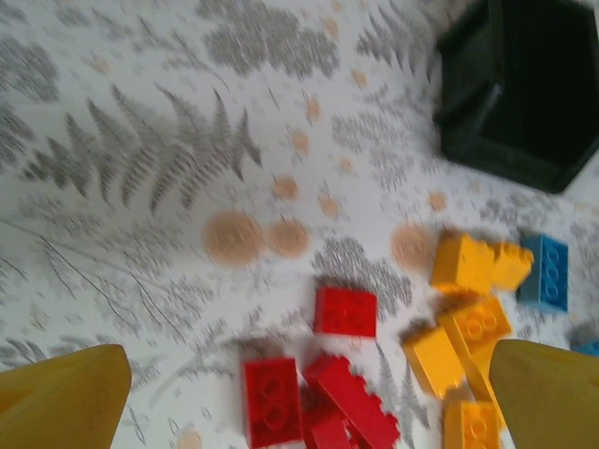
Suppose the frame gets spun around a half turn. Would the studded red lego at (343, 312) then be to the right or left of the orange lego at (433, 360)? Answer: right
From the camera's view, does putting your hand on the left side of the orange lego at (433, 360) and pushing move the orange lego at (433, 360) toward the studded red lego at (343, 312)? Answer: no
